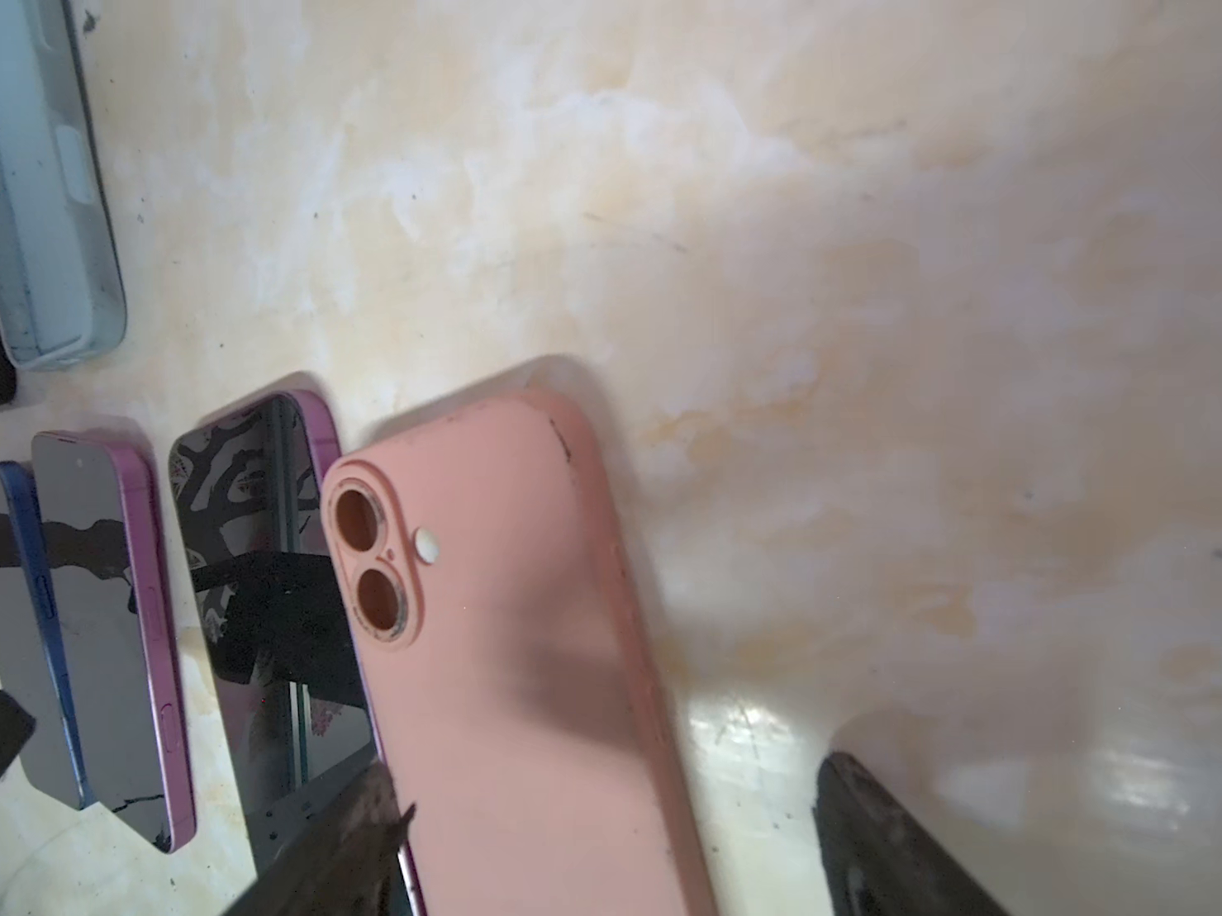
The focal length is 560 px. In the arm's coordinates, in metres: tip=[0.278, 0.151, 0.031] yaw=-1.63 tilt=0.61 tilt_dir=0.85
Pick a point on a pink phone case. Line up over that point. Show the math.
Pink phone case: pixel (522, 686)
Spot straight below the gripper: (630, 749)
Offset right in the image ≈ -0.025 m
Offset up in the image ≈ 0.006 m
Image right, in the arm's axes = (cos(yaw), sin(yaw)) = (cos(-1.63), sin(-1.63)) = (-0.059, -0.998)
Image up, in the arm's axes = (-sin(yaw), cos(yaw)) = (0.998, -0.059)
Move = offset right × image right + offset up × image up = -0.025 × (-0.059, -0.998) + 0.006 × (0.998, -0.059) = (0.007, 0.025) m
Goal = tip + move = (0.278, 0.151) + (0.007, 0.025) = (0.285, 0.176) m
Length of the move = √(0.007² + 0.025²) = 0.026 m
Lined up to begin with (within 0.02 m)? 0.026 ≥ 0.02, so no
